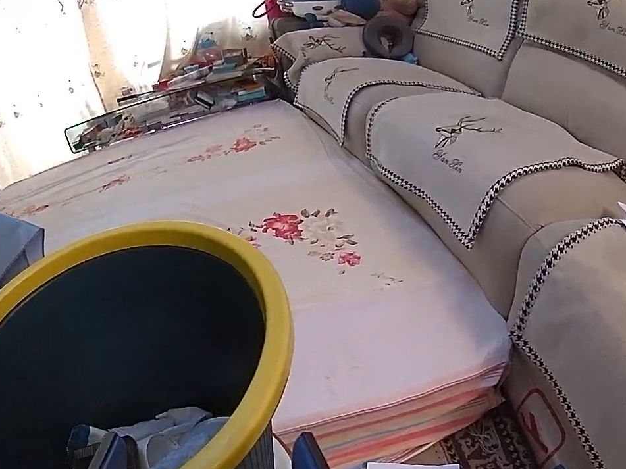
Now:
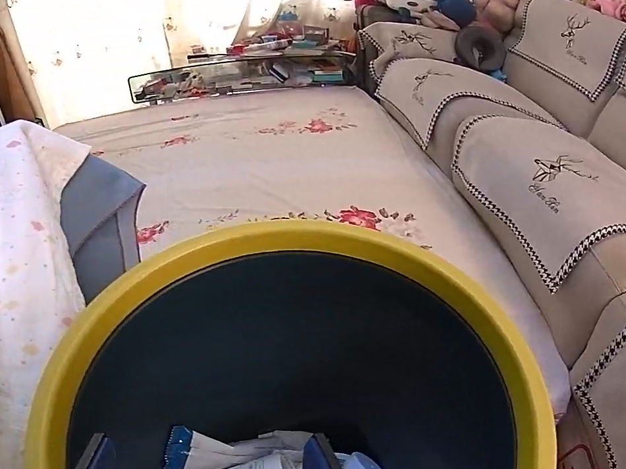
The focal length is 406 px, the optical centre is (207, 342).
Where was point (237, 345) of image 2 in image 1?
[96, 333]
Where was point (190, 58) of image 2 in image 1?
[120, 100]
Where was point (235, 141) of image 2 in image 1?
[166, 174]
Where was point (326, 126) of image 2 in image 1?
[250, 143]
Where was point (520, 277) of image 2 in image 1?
[445, 244]
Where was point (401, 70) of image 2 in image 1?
[313, 74]
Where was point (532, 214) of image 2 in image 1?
[439, 181]
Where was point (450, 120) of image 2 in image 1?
[358, 111]
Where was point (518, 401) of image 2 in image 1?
[263, 316]
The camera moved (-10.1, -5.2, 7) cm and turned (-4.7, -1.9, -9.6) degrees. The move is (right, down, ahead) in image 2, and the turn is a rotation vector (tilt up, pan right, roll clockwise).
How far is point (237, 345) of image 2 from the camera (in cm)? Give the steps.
Match in image 1: (96, 333)
Lens distortion: small
Corrected for the turn = (96, 333) rotated by (4.7, 1.9, 9.6) degrees = (115, 283)
Parallax in x = 115 - 237 = -122 px
Pixels from centre = 115 - 207 = -92 px
Depth = (focal length * move right - pixels from centre * move ahead) / parallax = (406 * (-10.1) - (-92) * 7) / (-122) = (-4100.6 - (-644)) / (-122) = -3456.6 / (-122) = 28.3 cm
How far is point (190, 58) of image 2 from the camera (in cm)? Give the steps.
Match in image 1: (120, 100)
Lens distortion: too large to triangulate
Depth by eye ≈ 209.5 cm
